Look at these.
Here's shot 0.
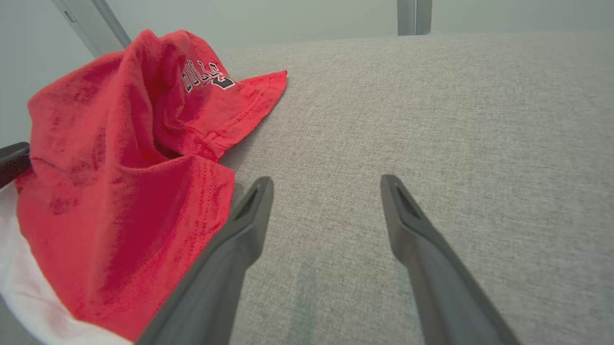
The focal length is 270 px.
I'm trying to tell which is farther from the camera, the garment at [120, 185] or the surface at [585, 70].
the surface at [585, 70]
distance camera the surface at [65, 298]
around 15.5 centimetres
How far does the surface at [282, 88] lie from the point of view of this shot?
around 26.5 centimetres
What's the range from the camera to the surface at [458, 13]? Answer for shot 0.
around 53.3 centimetres
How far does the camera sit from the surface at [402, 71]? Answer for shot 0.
around 24.3 centimetres
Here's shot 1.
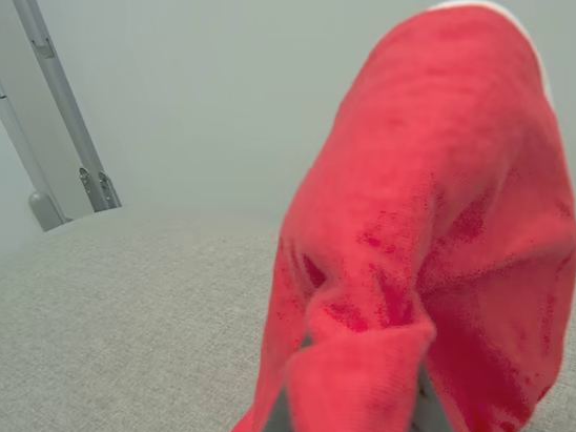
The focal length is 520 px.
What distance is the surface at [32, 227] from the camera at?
around 107.1 centimetres
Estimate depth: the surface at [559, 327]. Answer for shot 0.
around 9.8 centimetres
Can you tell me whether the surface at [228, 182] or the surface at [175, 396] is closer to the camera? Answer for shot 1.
the surface at [175, 396]
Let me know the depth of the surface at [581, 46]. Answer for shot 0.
around 21.3 centimetres
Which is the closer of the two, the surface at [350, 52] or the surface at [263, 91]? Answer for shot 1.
the surface at [350, 52]
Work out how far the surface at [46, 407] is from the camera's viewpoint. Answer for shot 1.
around 29.5 centimetres
